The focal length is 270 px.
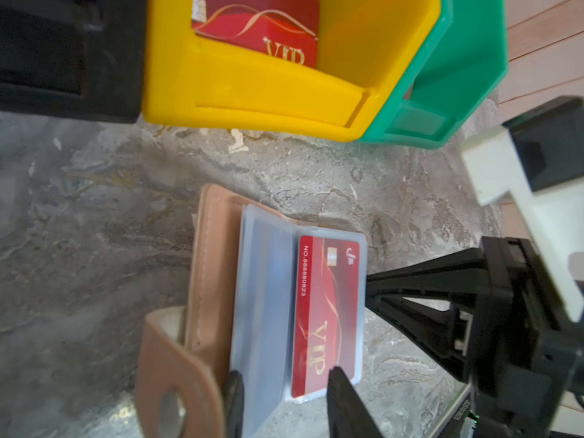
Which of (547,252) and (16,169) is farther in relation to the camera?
(547,252)

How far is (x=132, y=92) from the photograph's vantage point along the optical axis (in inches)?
3.20

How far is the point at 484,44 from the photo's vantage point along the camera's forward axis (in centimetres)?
20.5

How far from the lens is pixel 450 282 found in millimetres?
161

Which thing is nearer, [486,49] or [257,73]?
[257,73]

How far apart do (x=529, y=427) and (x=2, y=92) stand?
233 millimetres

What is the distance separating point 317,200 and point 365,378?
142 mm

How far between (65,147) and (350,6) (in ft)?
0.499

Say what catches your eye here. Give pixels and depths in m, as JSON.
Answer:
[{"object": "card holder", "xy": [206, 274], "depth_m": 0.095}]

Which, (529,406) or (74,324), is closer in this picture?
(74,324)

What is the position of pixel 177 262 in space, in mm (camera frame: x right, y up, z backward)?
(-54, -20, -124)

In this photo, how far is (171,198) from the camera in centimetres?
12.4

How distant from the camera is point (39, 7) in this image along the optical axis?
2.51 inches

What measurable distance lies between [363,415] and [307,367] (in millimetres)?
86

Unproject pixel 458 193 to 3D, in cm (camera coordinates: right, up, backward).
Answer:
(21.4, 3.0, -35.2)

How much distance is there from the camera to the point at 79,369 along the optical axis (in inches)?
3.89

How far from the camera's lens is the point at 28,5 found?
63 millimetres

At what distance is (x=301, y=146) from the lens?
178 millimetres
